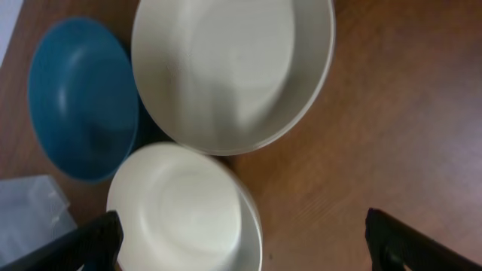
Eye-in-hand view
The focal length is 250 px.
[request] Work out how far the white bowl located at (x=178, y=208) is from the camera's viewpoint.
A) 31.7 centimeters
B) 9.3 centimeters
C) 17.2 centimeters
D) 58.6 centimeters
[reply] A
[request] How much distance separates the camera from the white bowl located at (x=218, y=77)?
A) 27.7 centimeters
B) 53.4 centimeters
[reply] A
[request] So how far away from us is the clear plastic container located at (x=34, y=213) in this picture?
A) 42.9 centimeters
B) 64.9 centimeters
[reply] A
